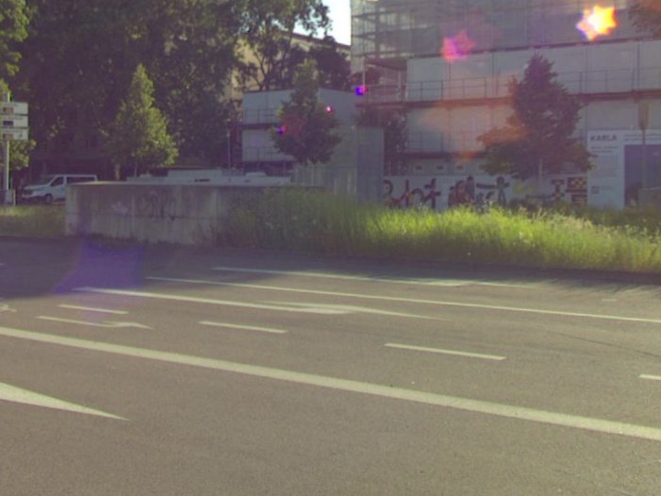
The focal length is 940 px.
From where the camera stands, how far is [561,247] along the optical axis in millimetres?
13595

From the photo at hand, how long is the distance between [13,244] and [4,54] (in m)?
48.5

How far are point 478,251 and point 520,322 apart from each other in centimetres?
465

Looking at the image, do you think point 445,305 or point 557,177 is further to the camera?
point 557,177

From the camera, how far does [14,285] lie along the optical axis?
12.1 m

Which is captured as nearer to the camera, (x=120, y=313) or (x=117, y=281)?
(x=120, y=313)

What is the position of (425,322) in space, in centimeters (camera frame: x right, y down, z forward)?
(86, 67, 925)

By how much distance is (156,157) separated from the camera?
40131 mm

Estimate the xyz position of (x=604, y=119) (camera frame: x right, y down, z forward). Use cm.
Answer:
(1358, -640, 4989)

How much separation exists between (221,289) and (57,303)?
86.5 inches

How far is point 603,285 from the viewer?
40.0ft

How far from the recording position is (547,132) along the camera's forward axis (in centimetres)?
3016

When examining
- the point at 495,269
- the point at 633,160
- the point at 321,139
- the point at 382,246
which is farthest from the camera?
the point at 633,160

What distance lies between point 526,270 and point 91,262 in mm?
6736

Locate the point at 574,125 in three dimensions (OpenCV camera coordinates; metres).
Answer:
(7.31, -3.68, 30.04)

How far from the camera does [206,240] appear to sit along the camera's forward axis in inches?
639

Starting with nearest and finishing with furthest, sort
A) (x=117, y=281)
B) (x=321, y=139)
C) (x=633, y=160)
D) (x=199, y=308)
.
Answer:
(x=199, y=308)
(x=117, y=281)
(x=321, y=139)
(x=633, y=160)

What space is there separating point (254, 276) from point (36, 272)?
11.0 ft

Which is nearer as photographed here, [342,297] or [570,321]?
[570,321]

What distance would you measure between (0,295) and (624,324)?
23.1ft

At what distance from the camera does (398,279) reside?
1272 cm

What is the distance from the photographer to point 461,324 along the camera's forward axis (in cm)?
912

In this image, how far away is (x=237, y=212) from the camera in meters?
16.7
